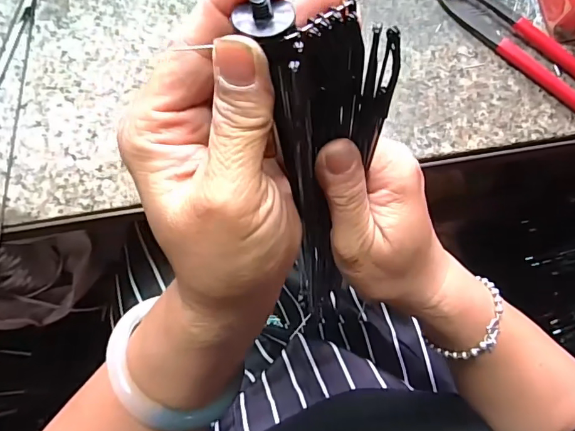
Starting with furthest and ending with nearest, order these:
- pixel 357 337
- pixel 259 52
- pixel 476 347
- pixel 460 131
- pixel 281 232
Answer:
pixel 357 337 > pixel 460 131 > pixel 476 347 > pixel 281 232 > pixel 259 52

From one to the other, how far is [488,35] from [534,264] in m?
0.709

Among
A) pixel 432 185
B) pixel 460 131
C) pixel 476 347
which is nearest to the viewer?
pixel 476 347

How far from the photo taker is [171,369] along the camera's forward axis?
0.209 m

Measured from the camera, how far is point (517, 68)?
0.345 metres

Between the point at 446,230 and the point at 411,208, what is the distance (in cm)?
96.0

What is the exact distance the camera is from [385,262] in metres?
0.208

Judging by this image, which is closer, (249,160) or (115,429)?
(249,160)

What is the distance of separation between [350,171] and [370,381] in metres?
0.271

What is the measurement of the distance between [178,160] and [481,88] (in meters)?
0.286

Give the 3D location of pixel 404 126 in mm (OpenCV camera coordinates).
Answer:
(96, -72, 344)

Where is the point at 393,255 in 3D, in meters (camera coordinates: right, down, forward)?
(0.051, 0.018, 0.206)

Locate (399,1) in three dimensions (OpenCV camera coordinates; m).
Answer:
(0.097, -0.183, 0.360)

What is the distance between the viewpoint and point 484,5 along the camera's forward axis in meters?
0.353

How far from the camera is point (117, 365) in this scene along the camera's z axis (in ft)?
0.752

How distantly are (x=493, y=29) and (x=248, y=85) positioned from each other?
0.304 metres

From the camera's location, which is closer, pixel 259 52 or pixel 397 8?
pixel 259 52

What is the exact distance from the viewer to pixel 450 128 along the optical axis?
34.2cm

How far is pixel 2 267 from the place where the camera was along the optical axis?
29.95 inches

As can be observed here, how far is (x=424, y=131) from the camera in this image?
0.344 meters

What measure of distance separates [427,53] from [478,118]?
6.9 cm

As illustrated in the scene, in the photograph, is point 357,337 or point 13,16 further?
point 357,337

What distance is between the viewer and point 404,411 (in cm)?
32.1
